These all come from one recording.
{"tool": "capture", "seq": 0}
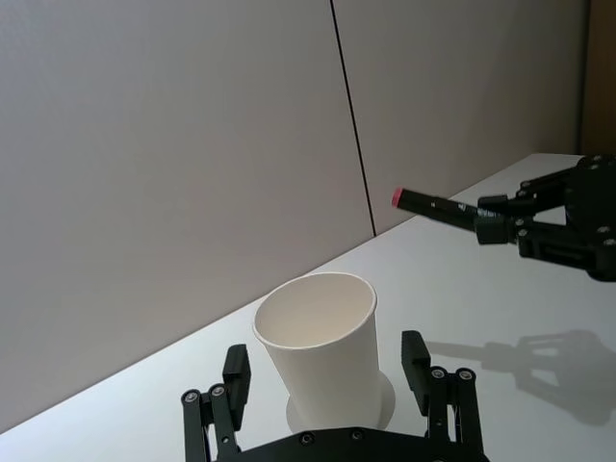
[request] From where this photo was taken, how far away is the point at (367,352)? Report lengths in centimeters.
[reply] roughly 24.8 cm
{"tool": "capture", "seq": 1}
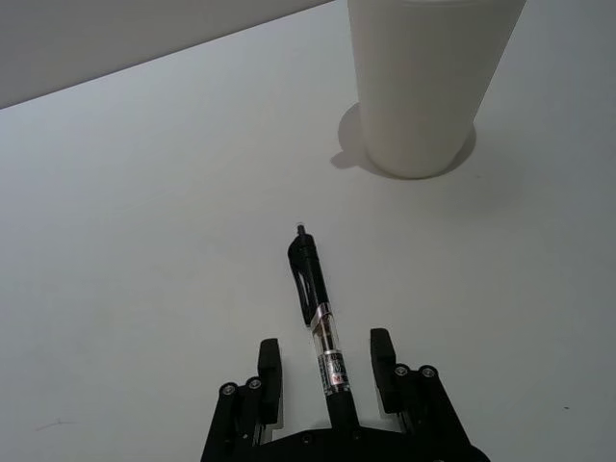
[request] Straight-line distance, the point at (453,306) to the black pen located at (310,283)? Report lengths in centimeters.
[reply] roughly 7.0 cm
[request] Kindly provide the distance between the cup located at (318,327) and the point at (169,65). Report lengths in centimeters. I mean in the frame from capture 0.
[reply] roughly 30.0 cm
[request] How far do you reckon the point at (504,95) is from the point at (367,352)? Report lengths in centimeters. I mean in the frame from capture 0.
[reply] roughly 63.4 cm
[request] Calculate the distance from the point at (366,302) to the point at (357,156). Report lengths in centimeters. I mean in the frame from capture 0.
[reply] roughly 31.5 cm
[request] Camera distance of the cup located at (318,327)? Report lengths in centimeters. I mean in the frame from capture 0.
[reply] roughly 30.4 cm
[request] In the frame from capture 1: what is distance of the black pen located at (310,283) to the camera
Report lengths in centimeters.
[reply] roughly 19.0 cm
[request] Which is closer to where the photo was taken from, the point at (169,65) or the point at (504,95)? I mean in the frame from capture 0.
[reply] the point at (169,65)
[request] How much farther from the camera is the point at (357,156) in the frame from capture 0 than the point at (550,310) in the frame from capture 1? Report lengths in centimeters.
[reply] 36.5 cm
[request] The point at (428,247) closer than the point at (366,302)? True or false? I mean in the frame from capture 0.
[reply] false
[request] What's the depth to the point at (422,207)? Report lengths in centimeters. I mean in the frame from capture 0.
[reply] roughly 26.1 cm
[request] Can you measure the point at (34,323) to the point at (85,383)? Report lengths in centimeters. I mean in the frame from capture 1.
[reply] roughly 4.6 cm
